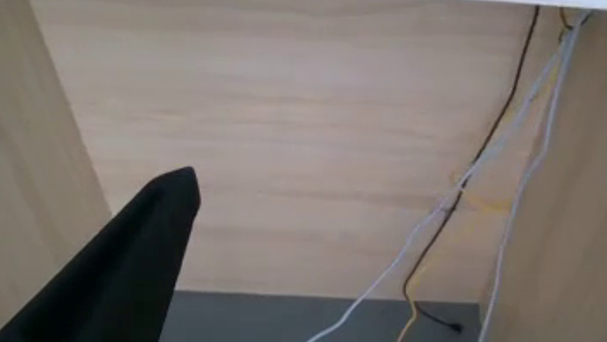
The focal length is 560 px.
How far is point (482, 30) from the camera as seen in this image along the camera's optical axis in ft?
2.472

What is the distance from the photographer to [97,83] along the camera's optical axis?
886 mm

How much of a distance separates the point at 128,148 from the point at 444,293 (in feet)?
2.177

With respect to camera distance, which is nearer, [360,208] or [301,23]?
[301,23]

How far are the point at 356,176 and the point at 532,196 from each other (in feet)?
0.941

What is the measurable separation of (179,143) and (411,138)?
1.212 feet

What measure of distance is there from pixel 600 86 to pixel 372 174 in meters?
0.401

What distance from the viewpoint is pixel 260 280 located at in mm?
1188

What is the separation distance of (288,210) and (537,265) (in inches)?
17.25

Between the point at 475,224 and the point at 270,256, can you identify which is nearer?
the point at 475,224

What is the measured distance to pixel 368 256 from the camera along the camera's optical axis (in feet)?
3.607

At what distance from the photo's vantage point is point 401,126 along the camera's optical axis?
2.880 ft

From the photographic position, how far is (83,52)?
0.853 m

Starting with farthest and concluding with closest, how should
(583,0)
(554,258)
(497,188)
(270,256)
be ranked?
1. (270,256)
2. (497,188)
3. (554,258)
4. (583,0)

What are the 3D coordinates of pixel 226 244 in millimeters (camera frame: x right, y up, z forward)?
(-146, -146, 1117)

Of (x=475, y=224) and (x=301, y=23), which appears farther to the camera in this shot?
(x=475, y=224)

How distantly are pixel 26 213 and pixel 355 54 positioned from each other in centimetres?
49.3

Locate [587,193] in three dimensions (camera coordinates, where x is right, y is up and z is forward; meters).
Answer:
(0.348, -0.028, 0.669)

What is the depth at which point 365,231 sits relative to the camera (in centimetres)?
105.2

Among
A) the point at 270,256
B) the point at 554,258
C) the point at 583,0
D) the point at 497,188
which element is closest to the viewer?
the point at 583,0

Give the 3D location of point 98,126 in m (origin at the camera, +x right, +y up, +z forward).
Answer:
(-0.314, 0.066, 0.942)

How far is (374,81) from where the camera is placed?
83.1 centimetres

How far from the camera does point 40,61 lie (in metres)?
0.839
